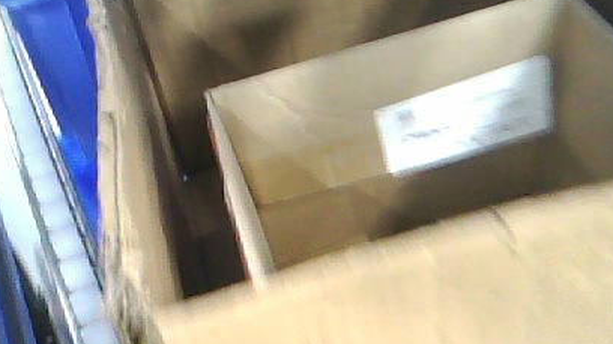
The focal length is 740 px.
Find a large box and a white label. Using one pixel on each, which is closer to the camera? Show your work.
Large box: pixel (510, 319), depth ≈ 27.2 cm
White label: pixel (465, 117), depth ≈ 42.9 cm
Comparison: 27.2 < 42.9
Answer: large box
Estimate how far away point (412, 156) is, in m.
0.44
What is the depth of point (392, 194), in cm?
45.7
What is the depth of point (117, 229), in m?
0.25
